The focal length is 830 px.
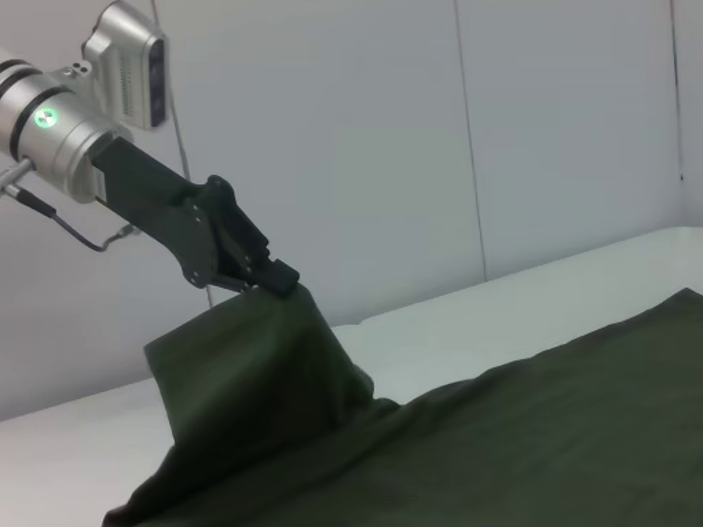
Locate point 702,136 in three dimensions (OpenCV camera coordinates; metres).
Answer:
(0.525, -0.190, 1.239)

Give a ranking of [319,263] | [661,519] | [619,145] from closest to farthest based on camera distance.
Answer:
[661,519]
[319,263]
[619,145]

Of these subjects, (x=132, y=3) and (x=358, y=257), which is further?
(x=358, y=257)

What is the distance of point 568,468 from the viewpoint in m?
0.50

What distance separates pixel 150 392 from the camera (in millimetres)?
837

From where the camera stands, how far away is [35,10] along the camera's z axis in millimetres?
833

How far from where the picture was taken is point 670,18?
1.25 metres

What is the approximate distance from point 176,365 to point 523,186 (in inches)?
27.55

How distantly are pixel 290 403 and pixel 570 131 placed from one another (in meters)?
0.75

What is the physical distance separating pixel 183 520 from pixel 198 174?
494mm

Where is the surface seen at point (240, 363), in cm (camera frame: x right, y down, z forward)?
(-7.4, 6.7, 55.6)

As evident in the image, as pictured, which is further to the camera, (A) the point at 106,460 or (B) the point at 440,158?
(B) the point at 440,158

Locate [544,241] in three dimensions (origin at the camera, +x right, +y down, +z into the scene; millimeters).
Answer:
(273, -31, 1172)

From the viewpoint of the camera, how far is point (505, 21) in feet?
3.63

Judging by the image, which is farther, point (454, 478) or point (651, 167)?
point (651, 167)

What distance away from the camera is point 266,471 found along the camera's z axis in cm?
56.0

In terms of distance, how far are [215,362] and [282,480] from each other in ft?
0.30

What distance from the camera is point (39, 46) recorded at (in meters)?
0.84

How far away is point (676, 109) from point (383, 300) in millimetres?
583

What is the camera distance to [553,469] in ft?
1.66

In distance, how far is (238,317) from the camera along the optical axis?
57.2cm

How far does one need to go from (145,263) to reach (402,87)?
1.253 feet

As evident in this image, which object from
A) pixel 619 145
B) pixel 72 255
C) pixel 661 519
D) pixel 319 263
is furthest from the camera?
pixel 619 145
